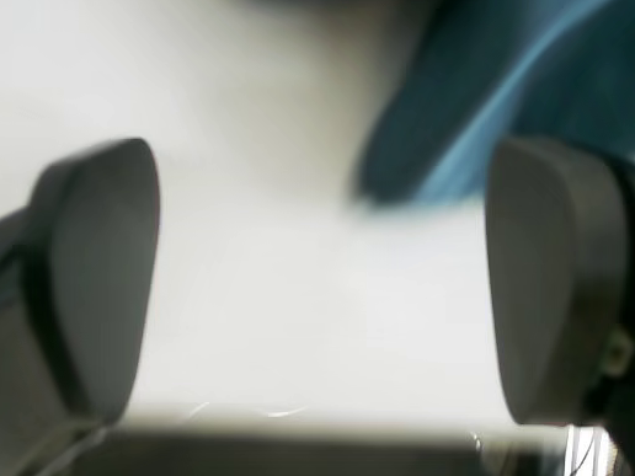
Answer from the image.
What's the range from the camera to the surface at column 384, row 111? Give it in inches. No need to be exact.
About 6 in.
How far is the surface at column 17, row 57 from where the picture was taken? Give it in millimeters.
Maybe 162 mm.
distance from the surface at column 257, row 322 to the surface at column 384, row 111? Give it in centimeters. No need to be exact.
It's about 6 cm.
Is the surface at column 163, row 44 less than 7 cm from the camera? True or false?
false
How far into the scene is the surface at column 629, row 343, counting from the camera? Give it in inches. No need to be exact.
Its depth is about 3 in.
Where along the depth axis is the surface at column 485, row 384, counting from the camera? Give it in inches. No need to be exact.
About 7 in.
